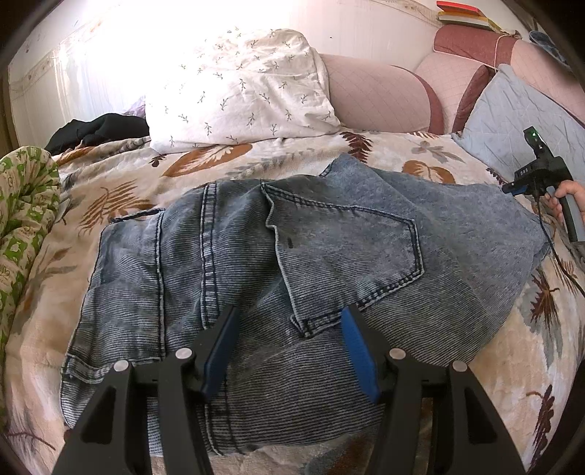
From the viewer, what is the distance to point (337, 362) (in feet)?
0.318

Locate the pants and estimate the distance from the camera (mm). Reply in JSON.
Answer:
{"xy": [292, 263], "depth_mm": 125}

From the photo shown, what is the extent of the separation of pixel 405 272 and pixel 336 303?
5.4 cm

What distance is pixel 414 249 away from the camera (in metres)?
0.143

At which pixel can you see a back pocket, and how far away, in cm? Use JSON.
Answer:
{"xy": [350, 249], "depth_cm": 14.0}

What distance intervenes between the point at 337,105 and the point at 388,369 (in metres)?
0.533

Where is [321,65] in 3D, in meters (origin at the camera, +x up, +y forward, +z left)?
(0.424, 0.378, -0.075)

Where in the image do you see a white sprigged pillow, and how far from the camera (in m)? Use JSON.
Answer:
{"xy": [241, 98], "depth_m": 0.317}

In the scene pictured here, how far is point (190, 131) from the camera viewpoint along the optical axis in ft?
1.073

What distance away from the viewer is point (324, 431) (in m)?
0.075

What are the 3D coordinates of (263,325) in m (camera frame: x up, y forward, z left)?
(-0.038, 0.110, 0.013)

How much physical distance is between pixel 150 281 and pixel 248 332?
0.070 meters

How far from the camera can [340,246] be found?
140mm

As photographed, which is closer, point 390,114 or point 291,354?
point 291,354

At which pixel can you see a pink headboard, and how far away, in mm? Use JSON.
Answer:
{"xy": [376, 98], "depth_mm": 432}

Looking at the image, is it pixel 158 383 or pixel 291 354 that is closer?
pixel 158 383

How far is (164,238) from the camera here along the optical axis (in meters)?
0.135

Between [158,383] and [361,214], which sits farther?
[361,214]

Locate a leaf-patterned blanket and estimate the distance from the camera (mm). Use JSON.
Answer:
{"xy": [121, 190], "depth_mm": 270}

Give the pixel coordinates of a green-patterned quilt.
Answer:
(26, 204)

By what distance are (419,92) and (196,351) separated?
0.737 meters

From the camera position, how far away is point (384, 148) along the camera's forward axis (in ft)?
1.185

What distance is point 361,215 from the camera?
164 mm
